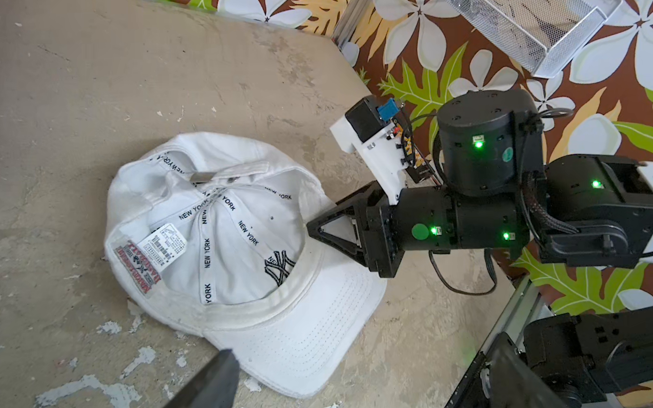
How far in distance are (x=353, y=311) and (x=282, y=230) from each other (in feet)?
0.39

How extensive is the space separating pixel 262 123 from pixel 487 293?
46.5cm

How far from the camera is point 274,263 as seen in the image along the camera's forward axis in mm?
370

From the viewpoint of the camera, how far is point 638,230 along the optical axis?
7.78 inches

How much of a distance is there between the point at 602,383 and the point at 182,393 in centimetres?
41.7

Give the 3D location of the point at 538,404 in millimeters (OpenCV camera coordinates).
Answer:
(48, 42, 68)

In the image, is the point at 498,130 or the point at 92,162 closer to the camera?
the point at 498,130

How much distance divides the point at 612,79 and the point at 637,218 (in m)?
0.44

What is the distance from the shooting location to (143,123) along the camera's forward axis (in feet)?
1.35

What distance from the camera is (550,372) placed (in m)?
0.33

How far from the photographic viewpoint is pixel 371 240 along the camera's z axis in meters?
0.28

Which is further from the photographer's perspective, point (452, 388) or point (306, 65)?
point (306, 65)

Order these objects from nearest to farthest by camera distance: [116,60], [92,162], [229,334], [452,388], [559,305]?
1. [229,334]
2. [92,162]
3. [452,388]
4. [116,60]
5. [559,305]

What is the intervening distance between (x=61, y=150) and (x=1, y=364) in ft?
0.60

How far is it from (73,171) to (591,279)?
2.647ft

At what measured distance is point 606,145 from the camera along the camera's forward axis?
1.638ft

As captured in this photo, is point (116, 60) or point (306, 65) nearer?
point (116, 60)

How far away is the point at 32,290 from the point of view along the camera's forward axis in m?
0.28

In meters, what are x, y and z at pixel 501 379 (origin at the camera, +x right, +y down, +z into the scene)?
(0.049, 0.046, 0.085)

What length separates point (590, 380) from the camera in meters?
0.31

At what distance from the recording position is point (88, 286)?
0.30m

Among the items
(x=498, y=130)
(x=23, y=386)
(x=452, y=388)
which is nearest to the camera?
(x=498, y=130)

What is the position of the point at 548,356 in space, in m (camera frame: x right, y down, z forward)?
(0.255, 0.164, 0.344)
